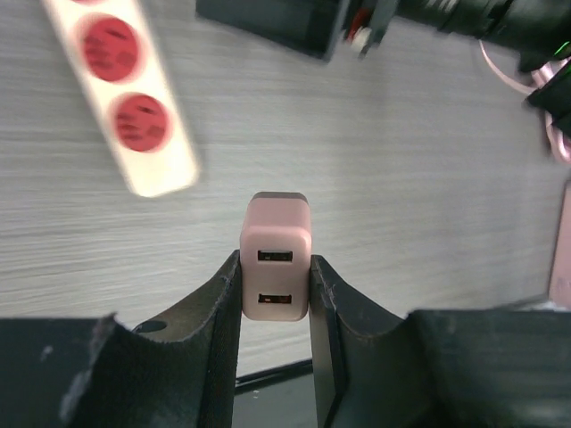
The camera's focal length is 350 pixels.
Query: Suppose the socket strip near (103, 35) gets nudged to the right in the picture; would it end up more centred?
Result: Yes
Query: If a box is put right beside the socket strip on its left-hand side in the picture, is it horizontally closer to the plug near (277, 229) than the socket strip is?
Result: No
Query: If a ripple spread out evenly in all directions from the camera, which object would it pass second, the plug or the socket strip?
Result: The socket strip
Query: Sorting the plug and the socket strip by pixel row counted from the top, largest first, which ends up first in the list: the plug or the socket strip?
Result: The plug
